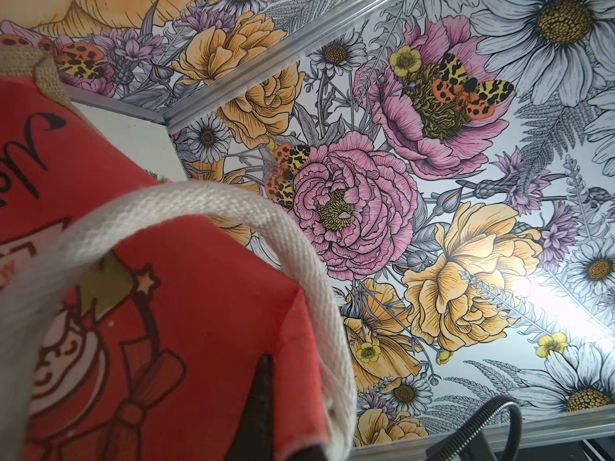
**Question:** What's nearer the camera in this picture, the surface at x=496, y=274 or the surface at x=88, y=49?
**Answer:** Going with the surface at x=88, y=49.

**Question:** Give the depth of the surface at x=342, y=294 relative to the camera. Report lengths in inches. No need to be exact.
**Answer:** Roughly 29 in.

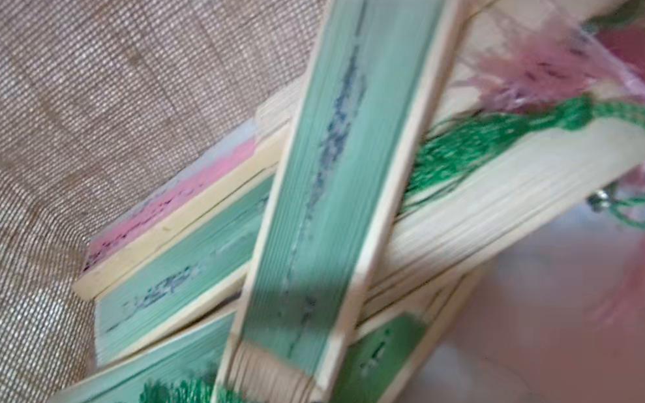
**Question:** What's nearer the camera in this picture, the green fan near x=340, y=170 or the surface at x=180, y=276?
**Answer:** Going with the green fan near x=340, y=170.

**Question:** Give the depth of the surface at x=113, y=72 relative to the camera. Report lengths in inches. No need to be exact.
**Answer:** Roughly 7 in.

